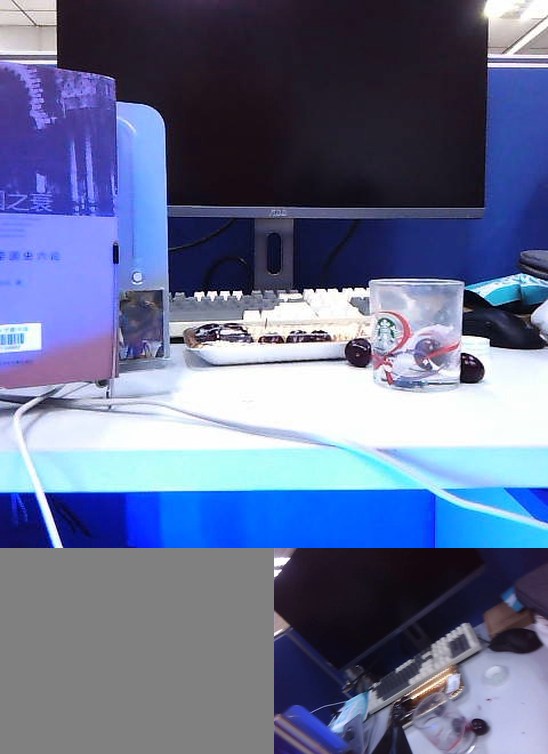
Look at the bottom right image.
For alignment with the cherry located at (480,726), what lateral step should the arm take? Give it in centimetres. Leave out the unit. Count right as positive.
12.0
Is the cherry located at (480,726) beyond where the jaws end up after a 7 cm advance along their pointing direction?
yes
